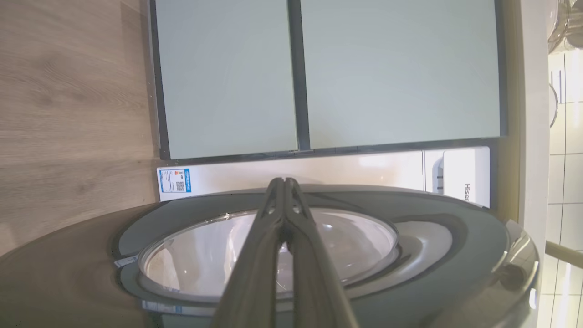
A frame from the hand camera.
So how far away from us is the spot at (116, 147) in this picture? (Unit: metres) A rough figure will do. approximately 0.59 metres
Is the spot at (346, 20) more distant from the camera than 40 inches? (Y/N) N
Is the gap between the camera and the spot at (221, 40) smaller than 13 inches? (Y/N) N
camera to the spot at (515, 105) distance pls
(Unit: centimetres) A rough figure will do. approximately 39 centimetres
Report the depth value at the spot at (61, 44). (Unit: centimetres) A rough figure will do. approximately 48 centimetres
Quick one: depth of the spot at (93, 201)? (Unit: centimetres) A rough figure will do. approximately 51 centimetres
